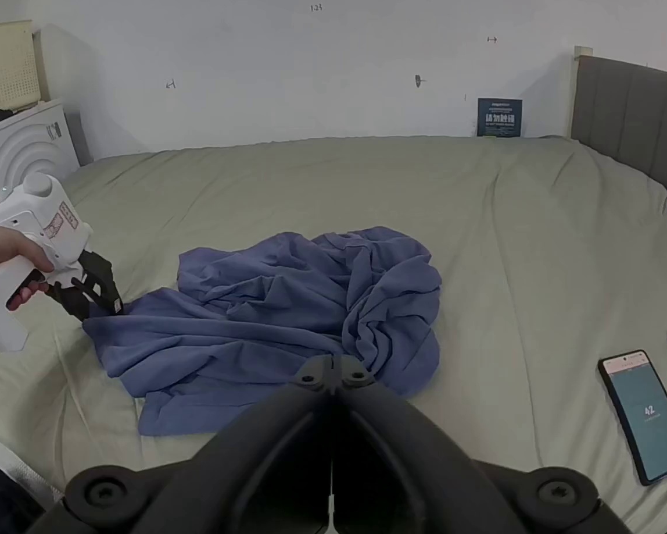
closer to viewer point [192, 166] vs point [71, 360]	Point [71, 360]
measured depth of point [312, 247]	47.7 centimeters
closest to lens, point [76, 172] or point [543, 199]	Point [543, 199]
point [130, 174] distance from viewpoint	97.1 centimeters
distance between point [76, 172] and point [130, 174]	42.5 centimeters
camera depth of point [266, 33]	95.6 centimeters
